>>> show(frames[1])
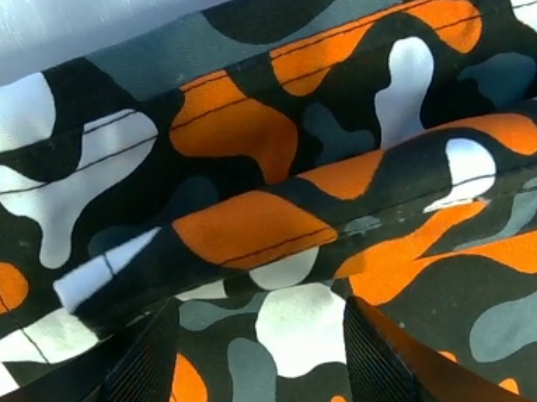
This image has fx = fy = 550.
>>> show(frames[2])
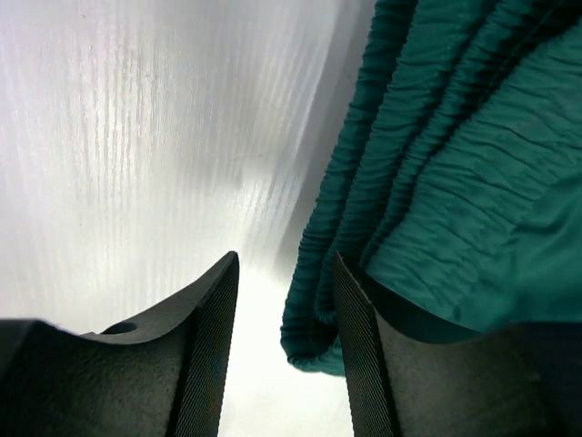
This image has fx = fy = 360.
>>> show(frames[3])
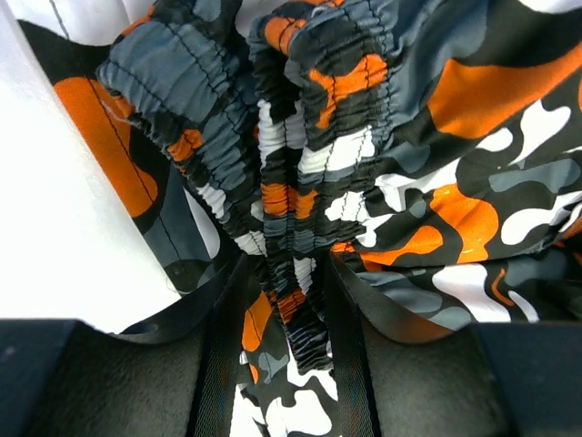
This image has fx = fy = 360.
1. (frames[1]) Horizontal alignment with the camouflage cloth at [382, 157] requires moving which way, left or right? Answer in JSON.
{"answer": "right"}
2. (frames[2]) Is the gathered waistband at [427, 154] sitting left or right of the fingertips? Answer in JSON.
{"answer": "right"}
